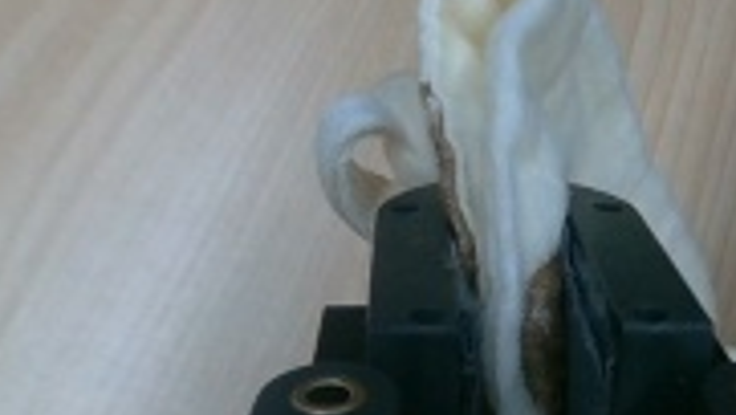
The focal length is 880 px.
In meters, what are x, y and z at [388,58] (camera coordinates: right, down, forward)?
(0.006, -0.041, 0.249)

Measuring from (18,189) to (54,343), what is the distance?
0.146 ft

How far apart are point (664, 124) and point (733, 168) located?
22 millimetres

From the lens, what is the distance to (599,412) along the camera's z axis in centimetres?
8.2

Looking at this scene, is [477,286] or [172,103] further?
[172,103]

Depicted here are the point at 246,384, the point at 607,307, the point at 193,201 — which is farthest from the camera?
the point at 193,201

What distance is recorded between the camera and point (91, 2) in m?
0.26

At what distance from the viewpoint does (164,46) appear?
0.831 ft

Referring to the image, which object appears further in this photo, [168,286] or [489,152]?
[168,286]

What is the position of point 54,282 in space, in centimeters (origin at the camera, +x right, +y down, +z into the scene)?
(-7.6, 1.9, 21.9)

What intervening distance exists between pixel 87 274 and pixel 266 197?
0.156ft

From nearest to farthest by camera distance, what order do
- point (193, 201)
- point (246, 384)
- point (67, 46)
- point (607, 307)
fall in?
point (607, 307), point (246, 384), point (193, 201), point (67, 46)

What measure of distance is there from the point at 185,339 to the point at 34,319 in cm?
3.7

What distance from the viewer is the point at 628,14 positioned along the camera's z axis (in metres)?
0.26

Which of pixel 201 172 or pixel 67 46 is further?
pixel 67 46

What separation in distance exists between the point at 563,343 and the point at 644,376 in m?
0.02

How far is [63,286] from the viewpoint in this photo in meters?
0.22

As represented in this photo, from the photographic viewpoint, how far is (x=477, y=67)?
0.342ft

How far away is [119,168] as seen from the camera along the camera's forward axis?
0.23m

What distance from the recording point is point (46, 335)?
0.699 ft

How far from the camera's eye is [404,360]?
3.20 inches

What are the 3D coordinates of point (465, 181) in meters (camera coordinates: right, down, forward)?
(0.011, -0.003, 0.102)
